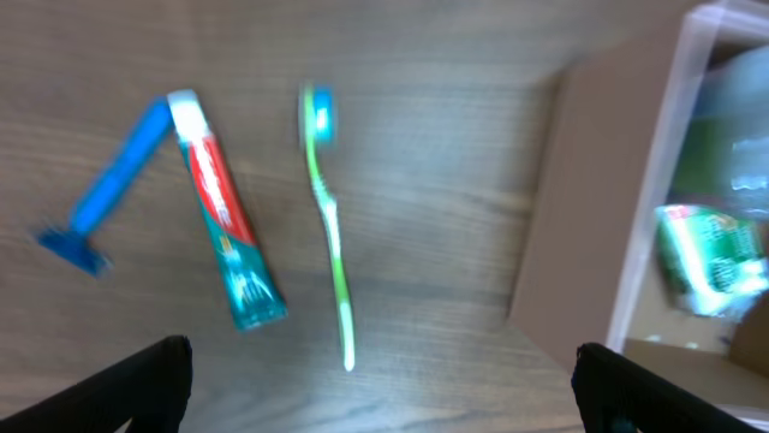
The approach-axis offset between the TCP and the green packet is 15.3 cm.
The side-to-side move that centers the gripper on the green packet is 22.4 cm right.
